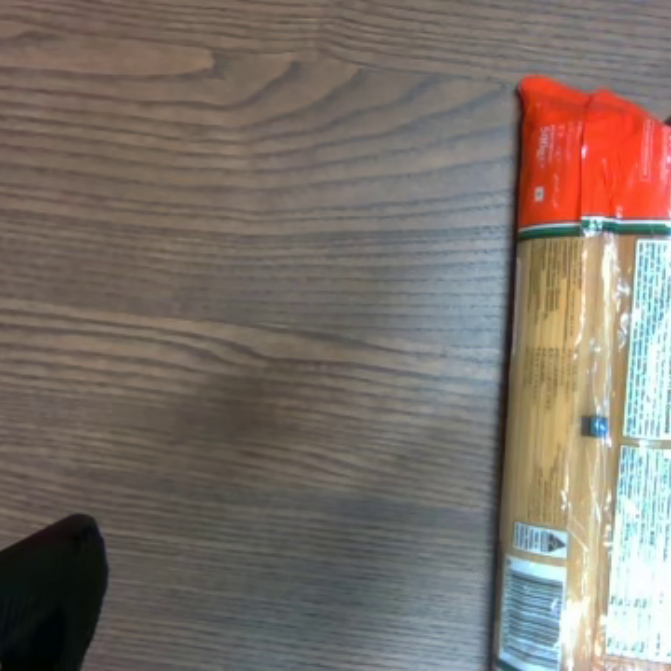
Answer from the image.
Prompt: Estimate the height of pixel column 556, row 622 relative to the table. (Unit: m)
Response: 0.042

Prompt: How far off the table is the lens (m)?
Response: 0.274

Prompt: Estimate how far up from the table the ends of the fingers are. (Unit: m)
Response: 0.178

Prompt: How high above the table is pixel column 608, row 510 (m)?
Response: 0.045

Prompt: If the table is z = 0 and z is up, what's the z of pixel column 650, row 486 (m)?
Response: 0.046

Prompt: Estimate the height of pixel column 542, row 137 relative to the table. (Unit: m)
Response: 0.022

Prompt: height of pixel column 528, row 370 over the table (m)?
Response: 0.031

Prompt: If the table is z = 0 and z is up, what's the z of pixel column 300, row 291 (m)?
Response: 0.000

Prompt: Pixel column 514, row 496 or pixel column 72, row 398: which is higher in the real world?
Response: pixel column 514, row 496

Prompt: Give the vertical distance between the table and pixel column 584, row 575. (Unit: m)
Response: 0.044

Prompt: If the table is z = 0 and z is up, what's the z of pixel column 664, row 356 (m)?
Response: 0.047

